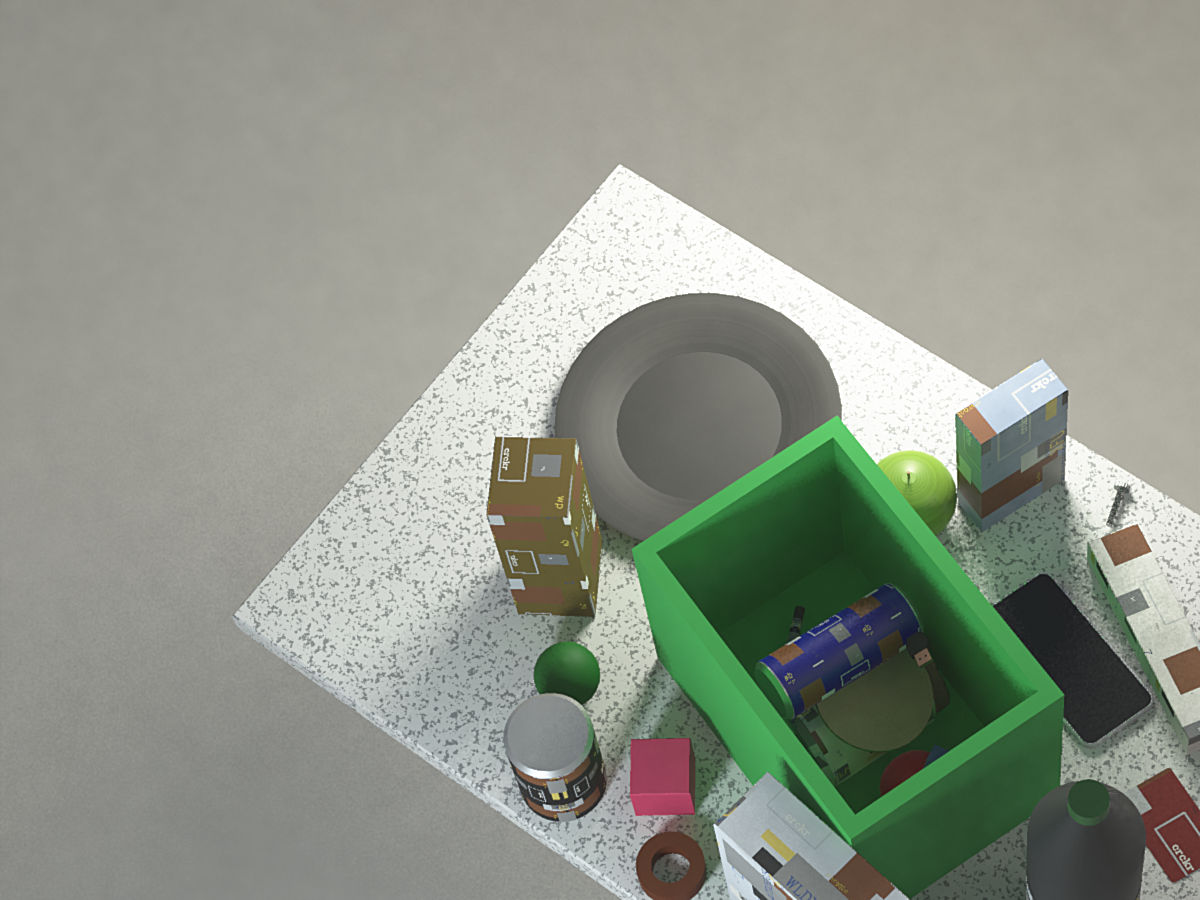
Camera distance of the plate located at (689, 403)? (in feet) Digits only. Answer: 9.5
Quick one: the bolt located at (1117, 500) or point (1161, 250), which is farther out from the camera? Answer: point (1161, 250)
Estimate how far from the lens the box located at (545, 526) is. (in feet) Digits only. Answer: 8.7
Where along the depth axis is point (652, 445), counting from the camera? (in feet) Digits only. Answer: 9.5
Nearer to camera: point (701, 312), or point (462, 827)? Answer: point (701, 312)
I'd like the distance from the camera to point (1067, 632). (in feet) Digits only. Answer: 9.1
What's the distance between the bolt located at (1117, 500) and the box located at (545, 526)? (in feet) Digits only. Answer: 1.7
